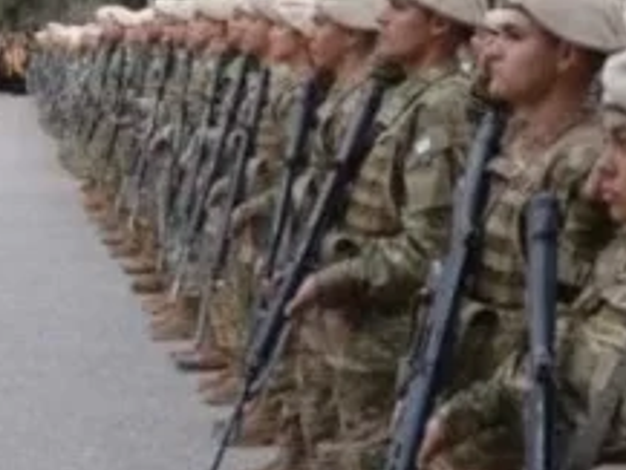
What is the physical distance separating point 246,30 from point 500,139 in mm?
5480

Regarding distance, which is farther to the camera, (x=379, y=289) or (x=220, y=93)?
(x=220, y=93)

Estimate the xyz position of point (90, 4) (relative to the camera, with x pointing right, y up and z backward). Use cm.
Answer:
(-513, 537, -4660)

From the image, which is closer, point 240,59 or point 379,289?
point 379,289

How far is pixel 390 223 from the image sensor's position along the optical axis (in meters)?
5.13

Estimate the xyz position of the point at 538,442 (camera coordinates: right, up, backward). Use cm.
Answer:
(32, -30, -281)

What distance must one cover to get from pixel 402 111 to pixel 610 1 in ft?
3.83

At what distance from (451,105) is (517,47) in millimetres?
945

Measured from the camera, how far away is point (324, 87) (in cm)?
691

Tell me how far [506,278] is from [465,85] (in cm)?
95

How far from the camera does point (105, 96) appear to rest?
17.0 meters

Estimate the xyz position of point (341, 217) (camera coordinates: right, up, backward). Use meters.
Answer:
(0.08, 0.05, -5.36)

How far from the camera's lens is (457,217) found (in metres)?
4.05

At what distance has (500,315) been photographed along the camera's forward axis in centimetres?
408

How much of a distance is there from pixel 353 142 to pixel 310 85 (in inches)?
71.1

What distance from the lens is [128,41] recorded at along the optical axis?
1595 centimetres

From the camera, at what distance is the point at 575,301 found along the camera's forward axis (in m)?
3.34

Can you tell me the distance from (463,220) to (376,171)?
118 centimetres

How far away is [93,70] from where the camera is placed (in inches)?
739

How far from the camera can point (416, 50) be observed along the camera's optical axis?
5018 millimetres
